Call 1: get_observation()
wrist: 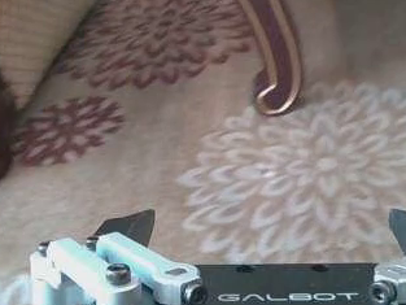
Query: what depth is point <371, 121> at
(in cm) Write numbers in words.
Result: Eighty-two centimetres.
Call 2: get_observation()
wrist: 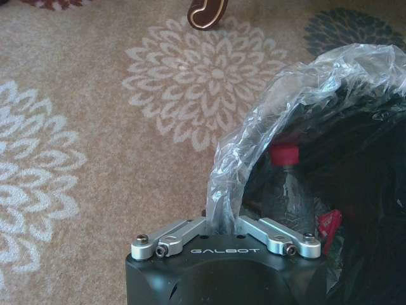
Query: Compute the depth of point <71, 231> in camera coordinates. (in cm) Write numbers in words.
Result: Forty-three centimetres.
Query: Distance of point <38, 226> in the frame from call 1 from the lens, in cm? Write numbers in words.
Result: Eighty-one centimetres.
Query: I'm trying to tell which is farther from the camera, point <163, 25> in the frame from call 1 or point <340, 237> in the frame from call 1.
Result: Point <163, 25> in the frame from call 1.
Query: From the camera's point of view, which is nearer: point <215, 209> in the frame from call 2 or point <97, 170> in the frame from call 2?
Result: Point <215, 209> in the frame from call 2.
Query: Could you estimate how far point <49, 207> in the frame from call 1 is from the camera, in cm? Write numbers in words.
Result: Eighty-four centimetres.
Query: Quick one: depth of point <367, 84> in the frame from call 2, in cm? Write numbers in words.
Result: Seventeen centimetres.
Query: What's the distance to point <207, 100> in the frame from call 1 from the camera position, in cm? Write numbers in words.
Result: Ninety-seven centimetres.
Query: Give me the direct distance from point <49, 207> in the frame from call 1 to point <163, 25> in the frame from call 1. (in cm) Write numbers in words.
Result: Sixty-one centimetres.
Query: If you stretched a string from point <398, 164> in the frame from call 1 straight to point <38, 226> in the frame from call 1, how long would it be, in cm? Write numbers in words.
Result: Fifty-five centimetres.
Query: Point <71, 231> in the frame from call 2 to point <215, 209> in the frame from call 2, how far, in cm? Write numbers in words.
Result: Thirty-seven centimetres.
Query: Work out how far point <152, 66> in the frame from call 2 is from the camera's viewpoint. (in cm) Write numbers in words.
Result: Sixty-one centimetres.
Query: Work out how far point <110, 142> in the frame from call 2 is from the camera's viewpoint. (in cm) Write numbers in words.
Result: Fifty-one centimetres.
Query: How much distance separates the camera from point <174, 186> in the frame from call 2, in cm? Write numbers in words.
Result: Forty-nine centimetres.
